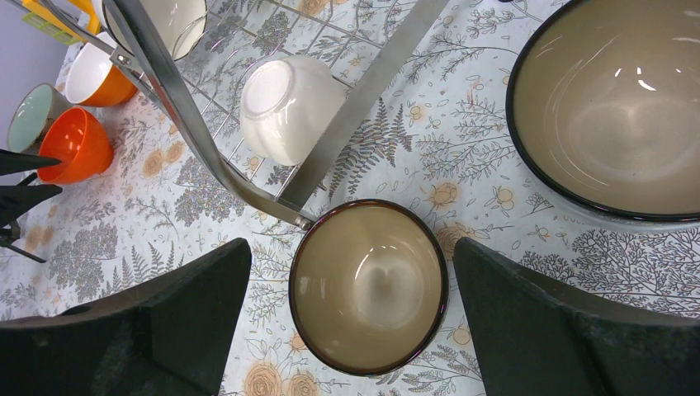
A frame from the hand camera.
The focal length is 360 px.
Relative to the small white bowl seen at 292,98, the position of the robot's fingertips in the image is lower.
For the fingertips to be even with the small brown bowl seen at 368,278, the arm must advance 5.4 centimetres.
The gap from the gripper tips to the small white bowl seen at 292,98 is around 16.1 centimetres.
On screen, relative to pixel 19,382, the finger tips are higher.
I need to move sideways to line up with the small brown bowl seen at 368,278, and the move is 1.3 centimetres right.
